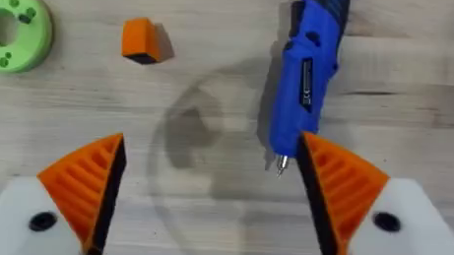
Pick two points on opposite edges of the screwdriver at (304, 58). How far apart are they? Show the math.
Real span ≈ 5.4 cm
Edge pixels: (281, 54), (336, 65)
Span in pixels = √((336 − 281)² + (65 − 54)²) = 56 px
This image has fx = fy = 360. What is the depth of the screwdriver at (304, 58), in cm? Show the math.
Distance from the camera = focal length × real span / span in pixels = 360 × 5.4 / 56 = 34.7 cm
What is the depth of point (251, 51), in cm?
37.8
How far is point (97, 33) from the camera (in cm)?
37.8
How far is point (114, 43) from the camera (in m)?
0.379
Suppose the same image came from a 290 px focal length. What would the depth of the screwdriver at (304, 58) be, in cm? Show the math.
Distance from the camera = focal length × real span / span in pixels = 290 × 5.4 / 56 = 28.0 cm
